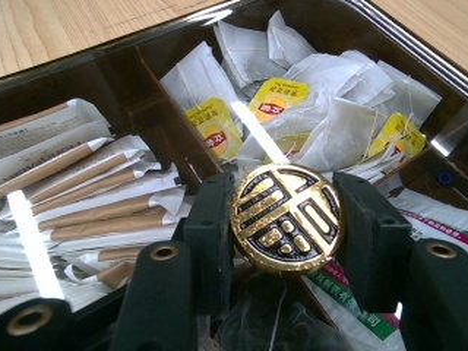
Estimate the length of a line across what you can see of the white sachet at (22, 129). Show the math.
True size ≈ 1.3 cm
Opposite edges: (19, 118), (28, 146)
Apparent size = √((28 − 19)² + (146 − 118)²) = 29 px
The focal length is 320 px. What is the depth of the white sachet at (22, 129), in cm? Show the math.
Distance from the camera = focal length × true size / apparent size = 320 × 1.3 / 29 = 14.3 cm
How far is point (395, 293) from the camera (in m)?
0.075
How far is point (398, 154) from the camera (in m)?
0.136
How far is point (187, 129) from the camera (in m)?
0.143
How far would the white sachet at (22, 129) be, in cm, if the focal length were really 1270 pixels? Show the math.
Distance from the camera = focal length × true size / apparent size = 1270 × 1.3 / 29 = 56.9 cm
